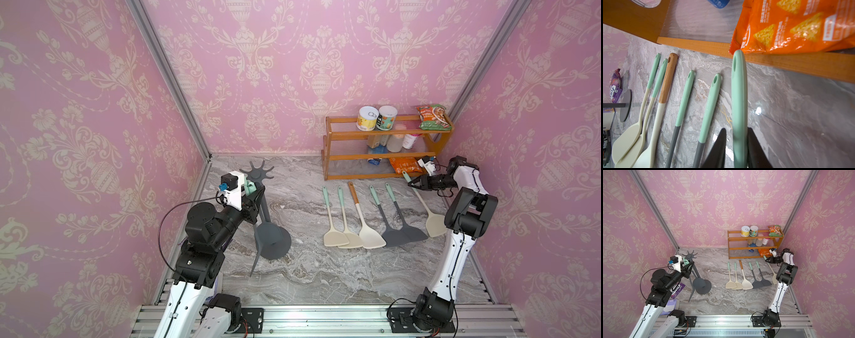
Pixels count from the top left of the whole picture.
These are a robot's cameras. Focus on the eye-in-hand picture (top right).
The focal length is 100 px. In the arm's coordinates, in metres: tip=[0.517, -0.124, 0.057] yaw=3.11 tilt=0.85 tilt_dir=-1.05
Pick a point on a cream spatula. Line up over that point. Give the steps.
Cream spatula: pixel (739, 97)
Spot straight below the gripper: (753, 124)
Error right in the picture ≈ 0.015 m, after correcting for the viewing angle (in raw pixels, the point is left of the landing spot)
Error up in the picture ≈ 0.030 m
Picture right, in the arm's axes = (cos(yaw), sin(yaw)) = (cos(3.11), sin(3.11)) = (-1.000, 0.032)
Picture up, in the arm's axes = (-sin(yaw), cos(yaw)) = (-0.032, -1.000)
Move = error right × picture right + error up × picture up = 0.015 × (-1.000, 0.032) + 0.030 × (-0.032, -1.000) = (-0.016, -0.030) m
Target = tip + move = (0.517, -0.124) + (-0.016, -0.030) = (0.501, -0.154) m
Distance to move = √((-0.016)² + (-0.030)²) = 0.034 m
Lined up before moving (within 0.02 m)? 0.034 ≥ 0.02, so no
